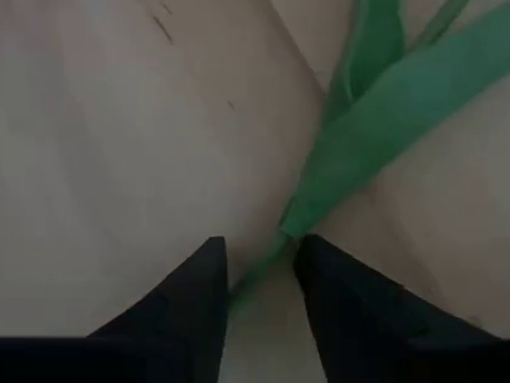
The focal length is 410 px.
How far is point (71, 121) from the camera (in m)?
0.113
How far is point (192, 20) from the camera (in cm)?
11.2
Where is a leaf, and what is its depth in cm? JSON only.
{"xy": [446, 73], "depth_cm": 10.0}
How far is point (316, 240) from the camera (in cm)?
10.1
